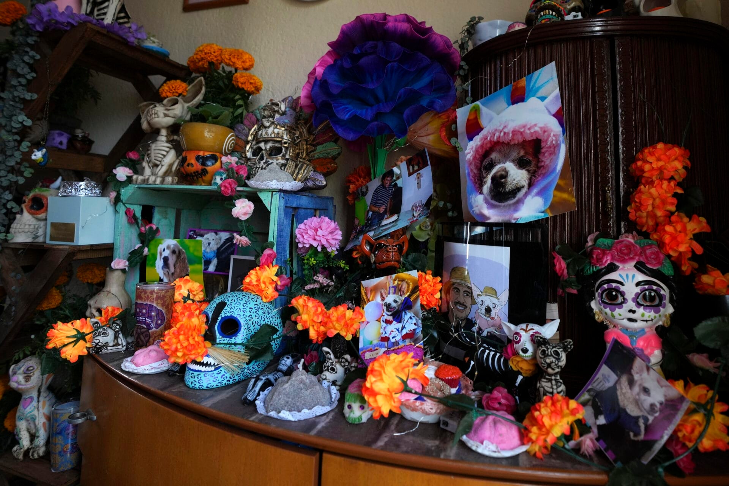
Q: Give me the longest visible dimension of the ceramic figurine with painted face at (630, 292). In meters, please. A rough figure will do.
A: Looks like 0.17 m.
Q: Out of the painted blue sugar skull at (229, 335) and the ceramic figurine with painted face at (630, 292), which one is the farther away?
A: My answer is the painted blue sugar skull.
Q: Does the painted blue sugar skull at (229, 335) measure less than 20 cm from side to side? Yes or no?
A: yes
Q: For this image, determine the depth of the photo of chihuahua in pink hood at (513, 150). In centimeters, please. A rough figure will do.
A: 75 cm from the camera.
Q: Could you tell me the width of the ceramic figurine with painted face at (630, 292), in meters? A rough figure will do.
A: I'd estimate 0.11 m.
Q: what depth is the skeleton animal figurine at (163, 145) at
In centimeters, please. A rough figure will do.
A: 103 cm.
